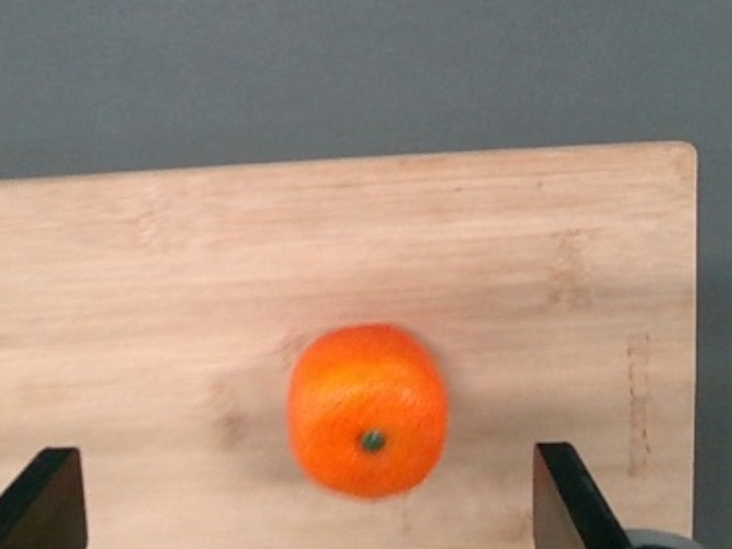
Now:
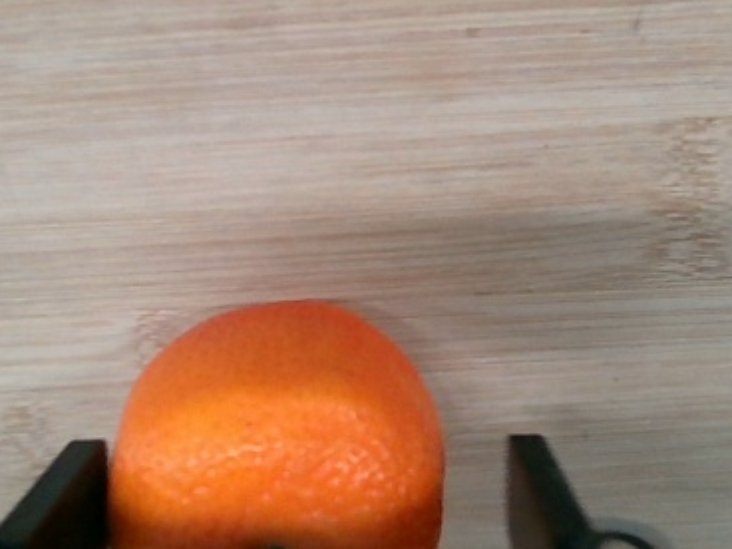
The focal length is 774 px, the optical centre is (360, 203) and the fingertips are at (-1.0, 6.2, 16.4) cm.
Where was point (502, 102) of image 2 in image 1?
[473, 223]
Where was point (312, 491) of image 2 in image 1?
[390, 406]
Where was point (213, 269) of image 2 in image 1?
[325, 308]
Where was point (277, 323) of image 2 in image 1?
[365, 335]
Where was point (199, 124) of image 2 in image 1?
[321, 234]
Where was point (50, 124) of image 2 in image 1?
[244, 235]
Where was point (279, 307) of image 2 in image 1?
[364, 327]
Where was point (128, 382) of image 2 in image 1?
[279, 367]
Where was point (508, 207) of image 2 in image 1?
[477, 275]
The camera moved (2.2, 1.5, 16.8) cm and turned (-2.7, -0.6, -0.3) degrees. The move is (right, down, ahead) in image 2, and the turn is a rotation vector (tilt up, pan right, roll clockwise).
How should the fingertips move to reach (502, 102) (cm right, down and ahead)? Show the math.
Match in image 1: (473, 223)
Lens distortion: small
Without the rotation = (473, 223) rotated by (2.7, 0.6, 0.3) degrees = (481, 187)
Disparity in y = 187 − 102 = 85 px
Pixels from centre = 187 − 203 = -16 px
Depth = (focal length × move down − pixels from centre × move ahead) ÷ disparity = (774 × 1.5 − (-16) × 16.8) ÷ 85 = (1161 − (-268.8)) ÷ 85 = 1429.8 ÷ 85 = 16.8 cm
Right of the camera = (x − centre x) × depth ÷ focal length = (502 − 360) × 16.8 ÷ 774 = 3.1 cm
Down from the camera = (y − centre y) × depth ÷ focal length = (102 − 203) × 16.8 ÷ 774 = -2.2 cm
From the fingertips = (right, down, depth) − fingertips = (3.1, -2.2, 16.8) − (-1.0, 6.2, 16.4) = (4.1, -8.4, 0.4) cm
Between the fingers? no
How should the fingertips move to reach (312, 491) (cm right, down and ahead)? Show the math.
Match in image 1: (390, 406)
Lens distortion: small
Without the rotation = (390, 406) rotated by (2.7, 0.6, 0.3) degrees = (397, 368)
Disparity in y = 368 − 491 = -123 px
Pixels from centre = 368 − 203 = 165 px
Depth = (focal length × move down − pixels from centre × move ahead) ÷ disparity = (774 × 1.5 − 165 × 16.8) ÷ (-123) = (1161 − 2772) ÷ (-123) = -1611 ÷ (-123) = 13.1 cm
Right of the camera = (x − centre x) × depth ÷ focal length = (312 − 360) × 13.1 ÷ 774 = -0.8 cm
Down from the camera = (y − centre y) × depth ÷ focal length = (491 − 203) × 13.1 ÷ 774 = 4.9 cm
From the fingertips = (right, down, depth) − fingertips = (-0.8, 4.9, 13.1) − (-1.0, 6.2, 16.4) = (0.2, -1.3, -3.3) cm
Between the fingers? maybe
